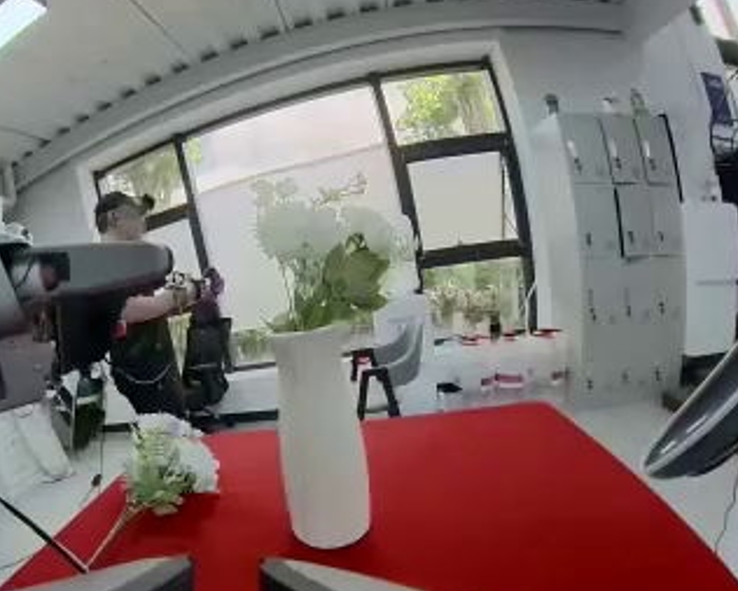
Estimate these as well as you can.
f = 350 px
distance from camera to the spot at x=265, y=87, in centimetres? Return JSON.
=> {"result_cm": 262.5}
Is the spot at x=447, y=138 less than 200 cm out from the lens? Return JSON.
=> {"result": false}
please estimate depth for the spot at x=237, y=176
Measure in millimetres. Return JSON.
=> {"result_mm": 2910}
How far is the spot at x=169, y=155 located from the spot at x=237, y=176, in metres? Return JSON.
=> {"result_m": 0.675}
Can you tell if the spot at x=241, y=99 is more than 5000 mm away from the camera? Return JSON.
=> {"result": false}
